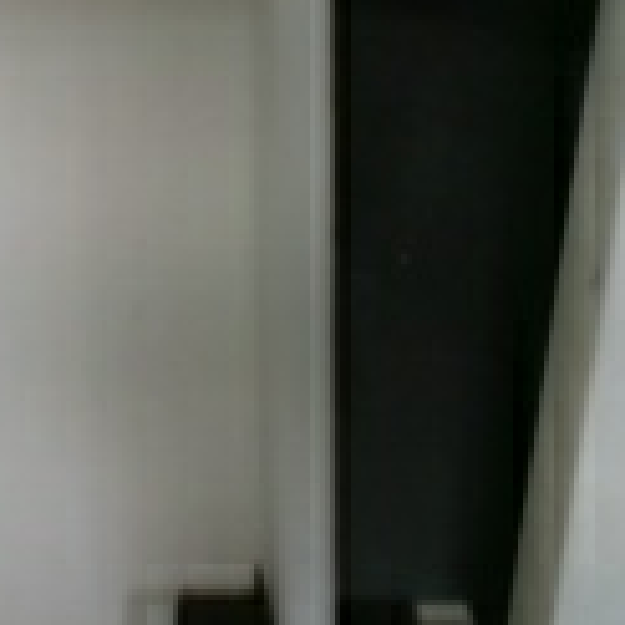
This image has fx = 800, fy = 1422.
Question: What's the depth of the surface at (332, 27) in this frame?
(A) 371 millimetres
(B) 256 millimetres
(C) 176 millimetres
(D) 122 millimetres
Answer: C

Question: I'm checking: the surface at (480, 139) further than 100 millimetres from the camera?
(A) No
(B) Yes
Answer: B

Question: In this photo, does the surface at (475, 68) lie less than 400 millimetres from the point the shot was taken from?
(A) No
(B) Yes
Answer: B

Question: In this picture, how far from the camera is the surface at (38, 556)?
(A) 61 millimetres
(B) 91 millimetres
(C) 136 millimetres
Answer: C

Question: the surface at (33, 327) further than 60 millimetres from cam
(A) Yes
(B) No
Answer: A

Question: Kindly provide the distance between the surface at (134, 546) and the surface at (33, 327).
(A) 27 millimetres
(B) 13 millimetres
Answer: A

